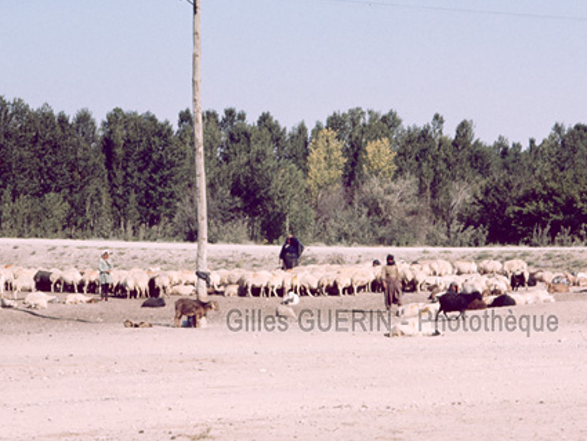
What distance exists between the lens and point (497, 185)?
163 ft

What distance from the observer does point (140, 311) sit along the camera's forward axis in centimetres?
2176

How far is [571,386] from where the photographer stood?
1185 cm

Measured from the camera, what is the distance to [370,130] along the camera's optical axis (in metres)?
79.4

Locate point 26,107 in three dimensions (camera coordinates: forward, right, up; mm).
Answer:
(60807, -17634, 7492)

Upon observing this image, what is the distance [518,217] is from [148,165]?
26.3 metres

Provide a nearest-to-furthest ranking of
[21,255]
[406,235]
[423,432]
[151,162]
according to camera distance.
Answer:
[423,432], [21,255], [406,235], [151,162]

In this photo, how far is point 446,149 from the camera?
71919mm

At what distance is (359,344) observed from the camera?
15.6 m

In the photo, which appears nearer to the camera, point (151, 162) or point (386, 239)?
point (386, 239)

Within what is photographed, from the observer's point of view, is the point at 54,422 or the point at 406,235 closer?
the point at 54,422

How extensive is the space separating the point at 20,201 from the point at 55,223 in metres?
2.57

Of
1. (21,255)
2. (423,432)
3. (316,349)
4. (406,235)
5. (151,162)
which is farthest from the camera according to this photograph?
(151,162)

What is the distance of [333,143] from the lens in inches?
2940

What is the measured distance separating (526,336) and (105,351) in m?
7.34

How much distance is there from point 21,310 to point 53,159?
39.8 m

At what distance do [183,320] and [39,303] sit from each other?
5058mm

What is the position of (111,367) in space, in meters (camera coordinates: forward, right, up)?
(13.50, -2.67, -2.14)

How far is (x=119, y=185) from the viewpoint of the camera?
61.5m

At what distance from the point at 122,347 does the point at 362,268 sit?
10.9m

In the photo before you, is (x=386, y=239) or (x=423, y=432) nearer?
(x=423, y=432)

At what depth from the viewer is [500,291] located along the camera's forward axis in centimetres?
2305

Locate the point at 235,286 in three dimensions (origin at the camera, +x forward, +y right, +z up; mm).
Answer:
(25020, -1571, -1794)
